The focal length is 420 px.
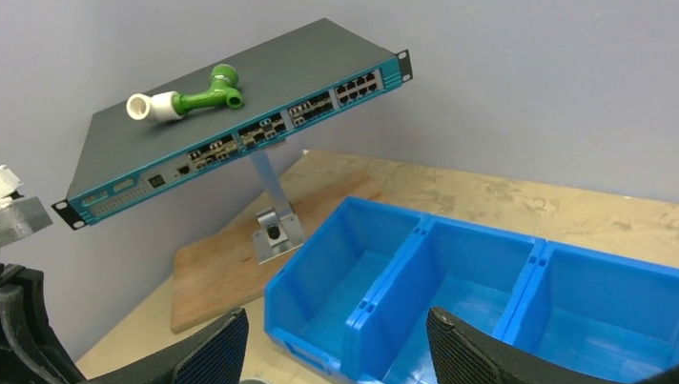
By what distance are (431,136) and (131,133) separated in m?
0.532

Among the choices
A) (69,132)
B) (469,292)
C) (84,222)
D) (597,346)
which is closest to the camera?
(597,346)

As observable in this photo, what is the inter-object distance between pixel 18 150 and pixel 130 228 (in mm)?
220

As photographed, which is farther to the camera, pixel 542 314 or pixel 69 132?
pixel 69 132

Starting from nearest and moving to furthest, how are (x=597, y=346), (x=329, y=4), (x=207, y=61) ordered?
(x=597, y=346)
(x=329, y=4)
(x=207, y=61)

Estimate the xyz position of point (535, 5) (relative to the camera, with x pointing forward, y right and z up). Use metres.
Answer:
(0.576, 0.271, 0.258)

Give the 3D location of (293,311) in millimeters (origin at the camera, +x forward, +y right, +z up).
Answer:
(597, -67, -174)

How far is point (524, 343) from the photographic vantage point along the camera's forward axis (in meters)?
0.434

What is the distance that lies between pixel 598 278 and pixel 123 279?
2.586 ft

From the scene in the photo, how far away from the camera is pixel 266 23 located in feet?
2.986

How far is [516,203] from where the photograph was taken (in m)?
0.707

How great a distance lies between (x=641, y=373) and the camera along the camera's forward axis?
440 millimetres

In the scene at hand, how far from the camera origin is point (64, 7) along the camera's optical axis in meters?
0.658

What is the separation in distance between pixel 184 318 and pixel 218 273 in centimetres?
10.3

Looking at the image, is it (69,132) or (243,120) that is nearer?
(243,120)

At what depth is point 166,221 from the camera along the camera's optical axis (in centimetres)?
84.1

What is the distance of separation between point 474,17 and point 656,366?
20.43 inches

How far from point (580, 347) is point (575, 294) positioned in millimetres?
62

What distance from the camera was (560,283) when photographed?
0.495 meters

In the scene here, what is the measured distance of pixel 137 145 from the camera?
0.554 metres

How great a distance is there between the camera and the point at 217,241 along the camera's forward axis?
0.854m

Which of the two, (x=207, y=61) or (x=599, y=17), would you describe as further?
(x=207, y=61)

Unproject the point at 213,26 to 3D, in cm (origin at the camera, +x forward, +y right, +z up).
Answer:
(85.1, -25.6, 33.5)
